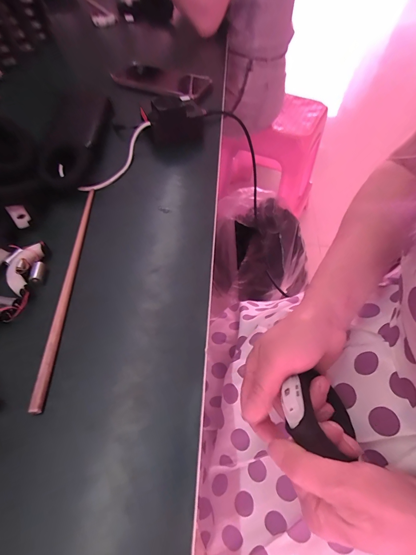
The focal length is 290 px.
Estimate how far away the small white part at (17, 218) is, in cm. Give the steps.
Opposite edges: (13, 205), (27, 227)
Actual span ≈ 2.7 cm
Span in pixels = √((27 − 13)² + (227 − 205)²) = 26 px
Depth = focal length × actual span / span in pixels = 290 × 2.7 / 26 = 30.1 cm
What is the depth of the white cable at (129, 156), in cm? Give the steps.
Opposite edges: (150, 122), (83, 192)
Actual span ≈ 12.1 cm
Span in pixels = √((150 − 83)² + (192 − 122)²) = 97 px
Depth = focal length × actual span / span in pixels = 290 × 12.1 / 97 = 36.2 cm
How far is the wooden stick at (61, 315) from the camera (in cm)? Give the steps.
Opposite edges: (90, 190), (34, 414)
Actual span ≈ 21.7 cm
Span in pixels = √((90 − 34)² + (414 − 190)²) = 231 px
Depth = focal length × actual span / span in pixels = 290 × 21.7 / 231 = 27.2 cm
